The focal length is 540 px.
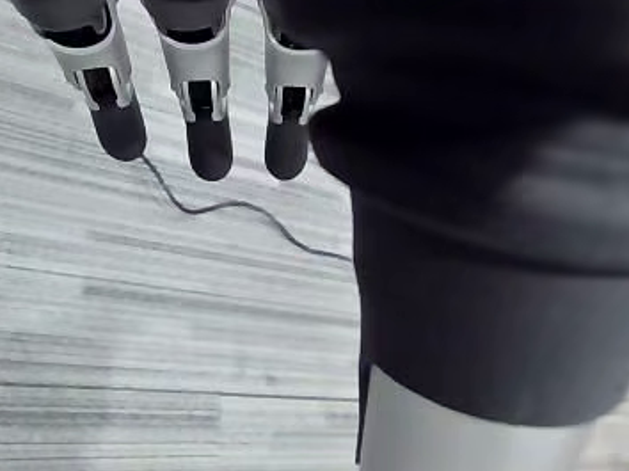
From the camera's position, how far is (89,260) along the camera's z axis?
24.28 inches

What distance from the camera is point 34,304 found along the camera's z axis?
1.886 ft

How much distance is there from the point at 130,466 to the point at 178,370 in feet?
0.37

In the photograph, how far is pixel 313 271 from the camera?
78.3cm

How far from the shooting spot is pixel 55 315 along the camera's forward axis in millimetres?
584

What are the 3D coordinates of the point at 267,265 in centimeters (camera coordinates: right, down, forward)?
(-6.6, 4.2, 74.2)

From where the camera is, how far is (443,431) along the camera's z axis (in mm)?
63

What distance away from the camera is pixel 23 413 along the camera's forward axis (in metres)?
0.55

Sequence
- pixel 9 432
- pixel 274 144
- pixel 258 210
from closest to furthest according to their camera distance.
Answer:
pixel 274 144
pixel 9 432
pixel 258 210

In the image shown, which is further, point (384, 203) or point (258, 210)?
point (258, 210)

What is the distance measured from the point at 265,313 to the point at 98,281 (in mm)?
217

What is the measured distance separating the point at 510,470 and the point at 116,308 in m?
0.61

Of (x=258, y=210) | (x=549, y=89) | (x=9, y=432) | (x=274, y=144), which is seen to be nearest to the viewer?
(x=549, y=89)

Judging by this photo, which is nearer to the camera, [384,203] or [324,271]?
[384,203]

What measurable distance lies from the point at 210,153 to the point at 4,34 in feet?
1.92

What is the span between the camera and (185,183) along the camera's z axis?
2.335 ft

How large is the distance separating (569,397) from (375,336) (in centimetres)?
2.2

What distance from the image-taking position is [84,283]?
1.989 ft

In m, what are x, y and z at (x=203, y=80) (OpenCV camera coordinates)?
(-0.035, -0.048, 0.167)

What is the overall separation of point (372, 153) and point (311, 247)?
0.74m

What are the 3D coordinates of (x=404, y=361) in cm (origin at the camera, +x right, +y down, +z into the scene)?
(1.1, 1.5, 6.3)

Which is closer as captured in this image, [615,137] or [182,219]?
[615,137]

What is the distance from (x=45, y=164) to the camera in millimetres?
620
